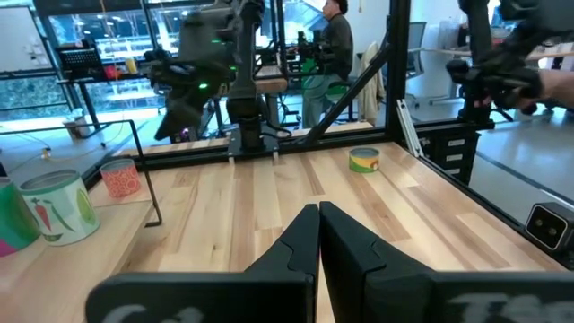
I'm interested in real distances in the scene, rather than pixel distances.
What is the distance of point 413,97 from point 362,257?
408.2cm

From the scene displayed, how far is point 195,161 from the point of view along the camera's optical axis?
699 millimetres

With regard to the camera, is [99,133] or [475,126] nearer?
[475,126]

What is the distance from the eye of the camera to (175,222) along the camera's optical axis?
486 millimetres

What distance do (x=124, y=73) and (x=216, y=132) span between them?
1.514 m

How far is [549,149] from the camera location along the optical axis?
2727 mm

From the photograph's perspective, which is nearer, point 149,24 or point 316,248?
point 316,248

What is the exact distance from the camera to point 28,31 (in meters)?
3.252

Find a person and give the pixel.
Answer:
(339, 44)

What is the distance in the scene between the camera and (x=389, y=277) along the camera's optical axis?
0.181 ft

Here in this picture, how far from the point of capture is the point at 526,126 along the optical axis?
332.1 cm

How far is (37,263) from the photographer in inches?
13.63

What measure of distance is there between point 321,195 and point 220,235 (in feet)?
0.638

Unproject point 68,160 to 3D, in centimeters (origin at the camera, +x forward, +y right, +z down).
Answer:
(282.6, -217.3, -4.5)

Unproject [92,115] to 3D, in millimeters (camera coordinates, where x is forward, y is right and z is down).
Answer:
(3414, -2336, -586)

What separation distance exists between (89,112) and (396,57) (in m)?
3.827

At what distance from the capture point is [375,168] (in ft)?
2.003

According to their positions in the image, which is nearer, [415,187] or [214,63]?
[214,63]
